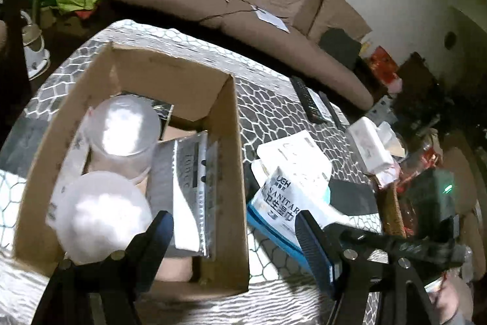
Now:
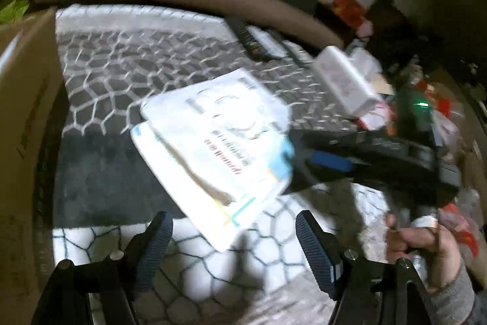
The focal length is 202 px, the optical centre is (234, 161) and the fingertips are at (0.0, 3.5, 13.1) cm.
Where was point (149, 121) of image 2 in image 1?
[260, 159]
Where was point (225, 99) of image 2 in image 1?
[298, 152]
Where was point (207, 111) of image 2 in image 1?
[289, 160]
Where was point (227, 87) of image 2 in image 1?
[298, 143]
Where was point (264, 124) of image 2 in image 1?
[318, 173]
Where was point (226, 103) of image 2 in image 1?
[299, 155]
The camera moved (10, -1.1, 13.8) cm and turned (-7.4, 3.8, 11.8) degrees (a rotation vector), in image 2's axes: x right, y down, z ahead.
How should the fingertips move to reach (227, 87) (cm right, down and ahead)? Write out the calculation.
In image 1: (298, 143)
Lens distortion: too large to triangulate
Estimated depth ~ 26.0 cm
Right of the camera ~ -1.0 cm
Down from the camera ~ -10.0 cm
From the fingertips = (right, down, depth) - fingertips = (-1.0, -10.0, 26.0) - (0.0, 3.5, 13.1) = (-1.0, -13.5, 12.9) cm
Between the fingers? no
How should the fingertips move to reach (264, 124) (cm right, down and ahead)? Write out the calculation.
In image 1: (318, 173)
Lens distortion: too large to triangulate
Estimated depth ~ 24.3 cm
Right of the camera = (x - centre x) * depth / focal length = (264 - 234) * 24.3 / 202 = 3.6 cm
Down from the camera = (y - centre y) * depth / focal length = (124 - 161) * 24.3 / 202 = -4.5 cm
From the fingertips = (right, down, depth) - fingertips = (3.6, -4.5, 24.3) - (0.0, 3.5, 13.1) = (3.6, -8.0, 11.2) cm
Between the fingers? no
